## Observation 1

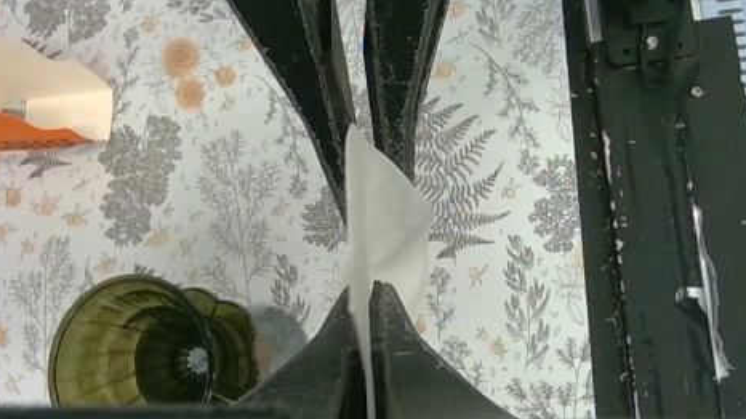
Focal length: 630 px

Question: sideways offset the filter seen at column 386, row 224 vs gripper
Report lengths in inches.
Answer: Right by 0.2 inches

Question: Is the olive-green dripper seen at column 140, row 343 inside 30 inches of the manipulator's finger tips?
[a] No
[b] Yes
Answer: [b] Yes

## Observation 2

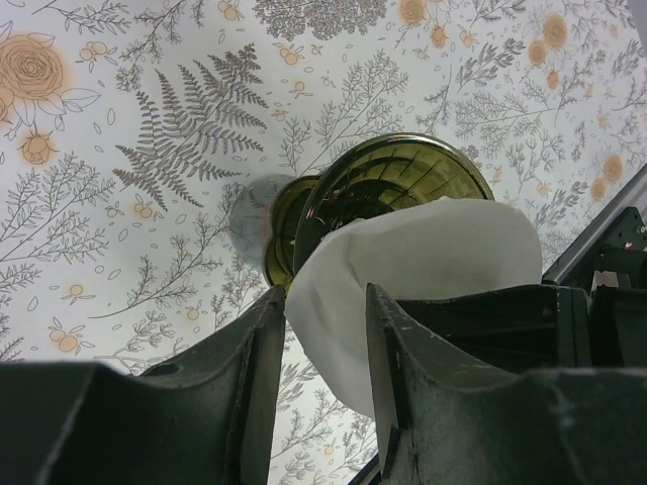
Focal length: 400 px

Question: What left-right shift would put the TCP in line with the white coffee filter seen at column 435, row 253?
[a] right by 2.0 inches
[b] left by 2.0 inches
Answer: [a] right by 2.0 inches

